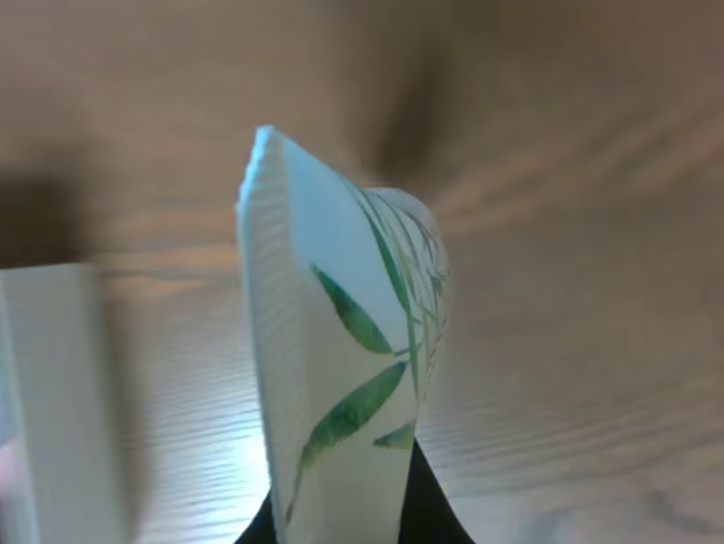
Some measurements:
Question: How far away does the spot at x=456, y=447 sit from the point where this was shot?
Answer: 32.5 cm.

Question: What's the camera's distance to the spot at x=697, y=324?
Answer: 31.5 cm.

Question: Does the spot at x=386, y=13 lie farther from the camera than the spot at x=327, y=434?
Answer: Yes.

